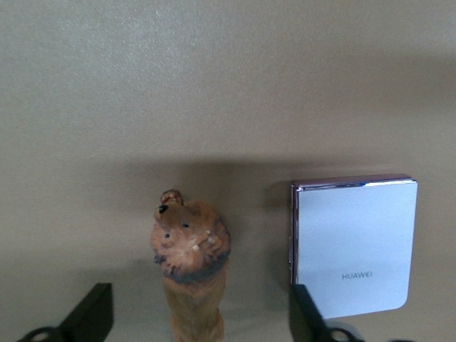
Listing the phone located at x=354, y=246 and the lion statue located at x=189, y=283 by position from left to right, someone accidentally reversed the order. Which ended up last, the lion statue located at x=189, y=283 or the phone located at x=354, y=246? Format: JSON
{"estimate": "the lion statue"}
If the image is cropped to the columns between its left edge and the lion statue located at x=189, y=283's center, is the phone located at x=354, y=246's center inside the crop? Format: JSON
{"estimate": "no"}
